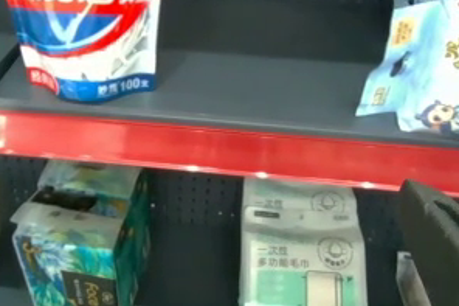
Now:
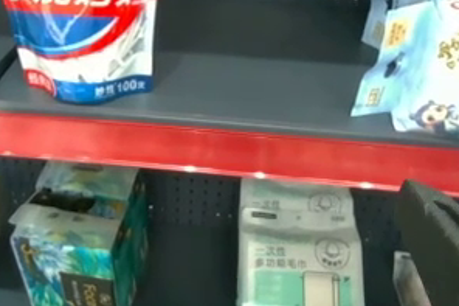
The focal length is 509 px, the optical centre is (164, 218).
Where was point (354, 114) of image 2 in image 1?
[359, 113]
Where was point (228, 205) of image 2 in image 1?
[231, 204]
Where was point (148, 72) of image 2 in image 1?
[151, 70]
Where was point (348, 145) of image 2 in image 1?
[351, 145]
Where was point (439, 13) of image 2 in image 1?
[446, 12]
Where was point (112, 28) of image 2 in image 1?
[115, 26]
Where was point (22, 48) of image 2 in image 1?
[25, 46]
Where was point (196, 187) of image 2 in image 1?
[198, 185]
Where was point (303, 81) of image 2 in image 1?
[307, 80]
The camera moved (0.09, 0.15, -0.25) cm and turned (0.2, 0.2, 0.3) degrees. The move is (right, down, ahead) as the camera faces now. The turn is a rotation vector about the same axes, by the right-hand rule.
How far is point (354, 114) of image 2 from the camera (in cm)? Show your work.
Same point in image 1: (359, 113)
Lens distortion: small
Corrected for the turn = (359, 113) rotated by (-0.2, -0.2, -0.3) degrees = (356, 114)
Shift in x = 356 - 354 = 2 px, too small to triangulate
Depth by eye: about 45.2 cm
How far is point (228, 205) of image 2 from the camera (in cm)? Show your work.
Same point in image 1: (231, 204)
Lens distortion: small
Corrected for the turn = (231, 204) rotated by (-0.2, -0.2, -0.3) degrees = (229, 205)
Shift in x = 229 - 228 = 1 px, too small to triangulate
Depth by eye: about 86.3 cm
